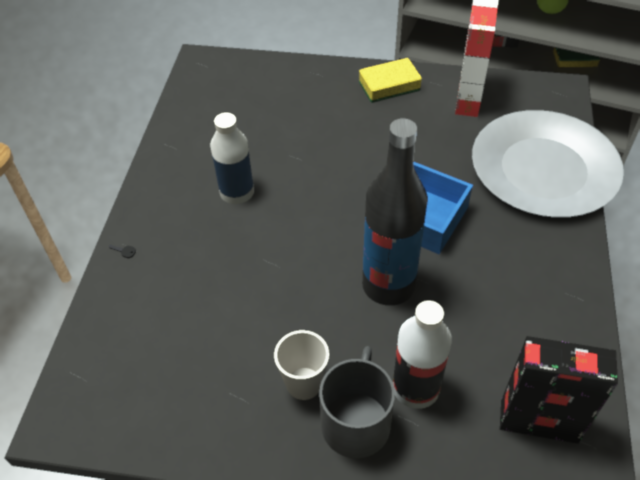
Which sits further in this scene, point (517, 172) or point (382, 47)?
point (382, 47)

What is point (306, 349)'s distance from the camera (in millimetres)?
921

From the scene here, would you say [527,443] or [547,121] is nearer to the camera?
[527,443]

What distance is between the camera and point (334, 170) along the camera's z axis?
3.850 feet

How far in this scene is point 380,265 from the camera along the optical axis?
0.943 m

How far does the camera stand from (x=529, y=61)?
6.365 feet

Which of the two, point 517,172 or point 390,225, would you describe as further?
point 517,172

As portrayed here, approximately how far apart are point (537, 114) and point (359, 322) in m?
0.503

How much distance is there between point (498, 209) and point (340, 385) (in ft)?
1.319

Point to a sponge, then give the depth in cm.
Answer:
(390, 80), 126.3 cm

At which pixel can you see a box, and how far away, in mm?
(557, 389), 790 mm

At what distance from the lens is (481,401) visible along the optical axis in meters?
0.919

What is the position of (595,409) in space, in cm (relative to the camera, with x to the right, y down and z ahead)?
(30.8, 18.9, 80.7)

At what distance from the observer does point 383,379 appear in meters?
0.859

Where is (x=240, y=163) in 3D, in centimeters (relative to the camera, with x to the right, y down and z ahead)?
(-11.8, -11.3, 106.9)

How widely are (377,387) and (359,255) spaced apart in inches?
9.38

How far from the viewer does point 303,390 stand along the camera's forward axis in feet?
2.936

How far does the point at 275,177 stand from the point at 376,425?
0.489 m

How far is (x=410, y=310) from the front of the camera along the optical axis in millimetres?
1005
